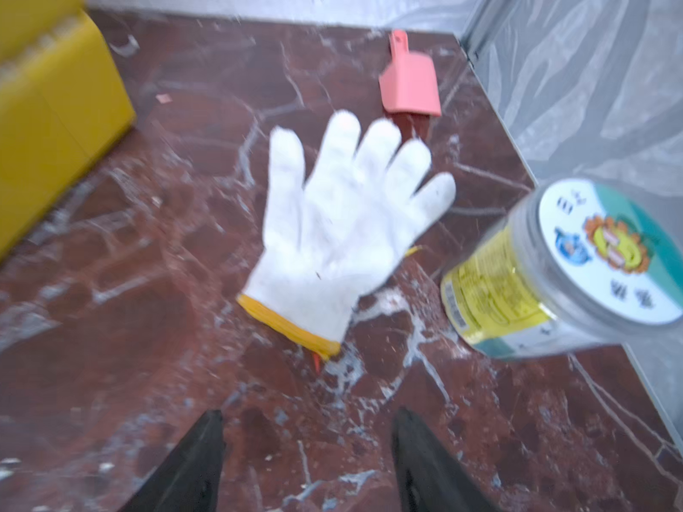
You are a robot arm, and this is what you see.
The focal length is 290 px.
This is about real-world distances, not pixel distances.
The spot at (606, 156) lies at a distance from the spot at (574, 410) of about 240 millimeters.
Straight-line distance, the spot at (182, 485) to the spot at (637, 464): 281 millimeters.
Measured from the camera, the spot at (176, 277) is 184 millimeters away.
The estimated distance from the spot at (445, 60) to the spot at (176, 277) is 385 millimeters.
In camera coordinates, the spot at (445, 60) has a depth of 373 millimeters.
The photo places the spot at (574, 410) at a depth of 215 millimeters.
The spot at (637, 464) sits 210 millimeters from the camera.
